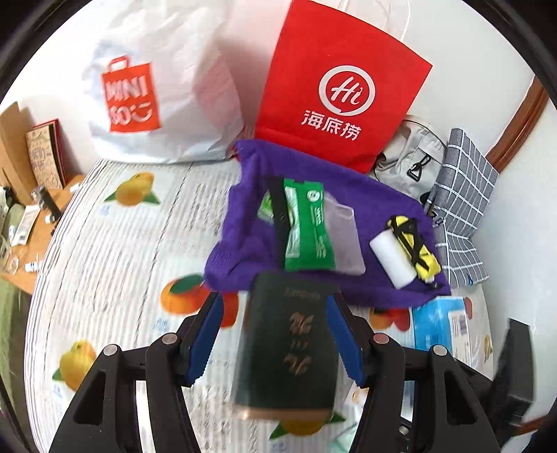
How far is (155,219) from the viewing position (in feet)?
0.766

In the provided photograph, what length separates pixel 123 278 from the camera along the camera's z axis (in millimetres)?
189

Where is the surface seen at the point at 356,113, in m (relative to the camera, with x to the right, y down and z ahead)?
(0.125, -0.198, 0.267)

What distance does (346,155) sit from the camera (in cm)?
33.8

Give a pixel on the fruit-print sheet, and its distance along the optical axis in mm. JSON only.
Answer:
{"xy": [115, 265], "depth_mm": 192}

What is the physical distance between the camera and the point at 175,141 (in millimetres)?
235

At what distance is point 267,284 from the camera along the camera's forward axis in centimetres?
16.8

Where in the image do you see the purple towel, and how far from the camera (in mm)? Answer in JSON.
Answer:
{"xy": [348, 195], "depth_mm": 341}

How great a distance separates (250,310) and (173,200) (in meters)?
0.182

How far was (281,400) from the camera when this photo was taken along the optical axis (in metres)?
0.122

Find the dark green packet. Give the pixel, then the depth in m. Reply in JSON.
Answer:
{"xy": [289, 348], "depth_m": 0.144}

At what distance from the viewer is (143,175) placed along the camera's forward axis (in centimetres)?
25.9

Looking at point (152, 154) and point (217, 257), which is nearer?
point (217, 257)

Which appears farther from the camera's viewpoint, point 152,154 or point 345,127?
point 345,127

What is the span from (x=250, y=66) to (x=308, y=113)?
146 millimetres

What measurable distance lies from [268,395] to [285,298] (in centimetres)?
7.7

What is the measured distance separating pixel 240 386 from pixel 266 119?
13.33 inches

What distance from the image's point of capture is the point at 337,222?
290 millimetres

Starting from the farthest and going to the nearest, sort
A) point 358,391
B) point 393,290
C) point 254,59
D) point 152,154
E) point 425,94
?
point 425,94, point 254,59, point 152,154, point 393,290, point 358,391

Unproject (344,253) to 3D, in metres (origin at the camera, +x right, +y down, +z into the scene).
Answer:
(0.090, 0.015, 0.269)
